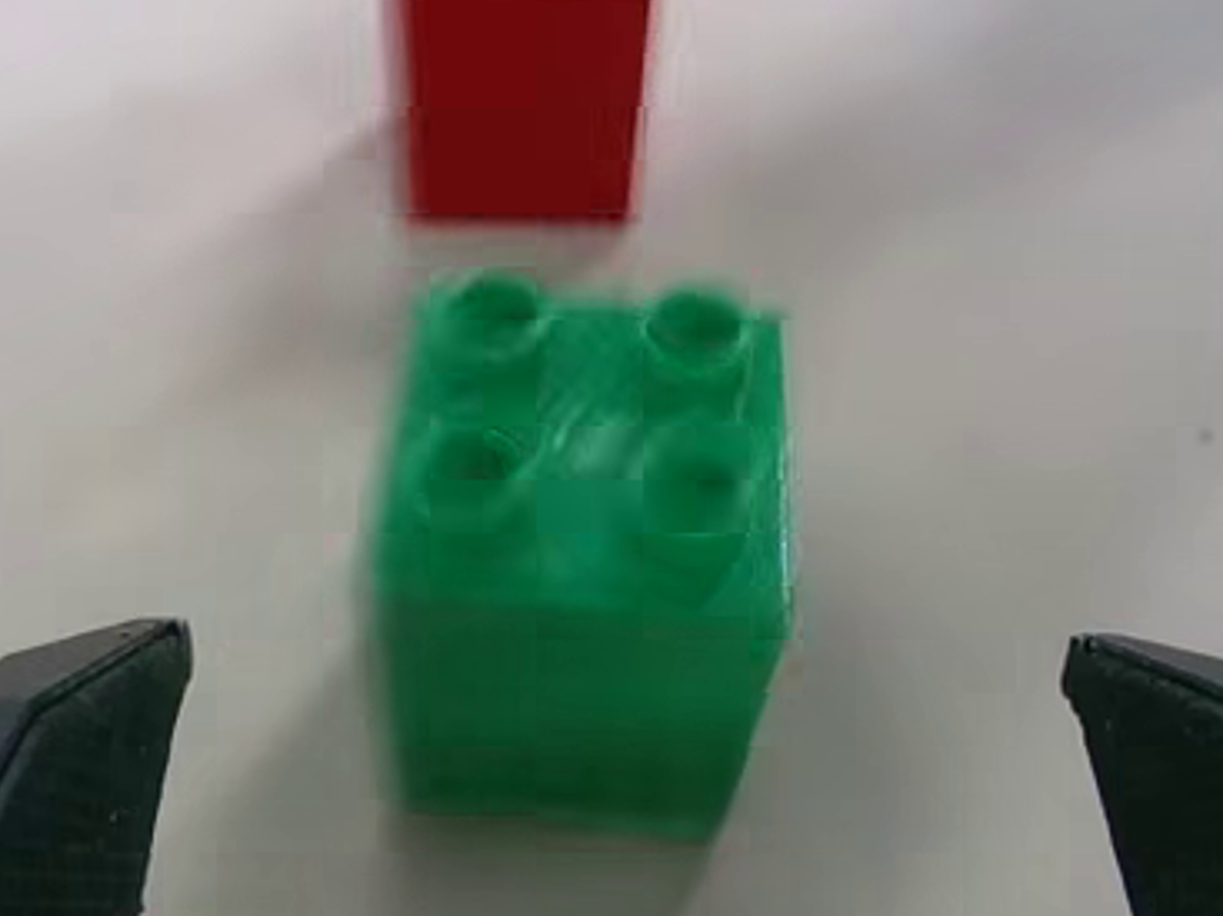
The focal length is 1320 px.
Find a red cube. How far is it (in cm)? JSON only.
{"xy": [521, 21], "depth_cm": 17.7}
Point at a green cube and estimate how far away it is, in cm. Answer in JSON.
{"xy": [588, 591], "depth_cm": 11.0}
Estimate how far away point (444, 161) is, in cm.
19.2
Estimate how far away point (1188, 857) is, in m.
0.086
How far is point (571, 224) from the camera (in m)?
0.202
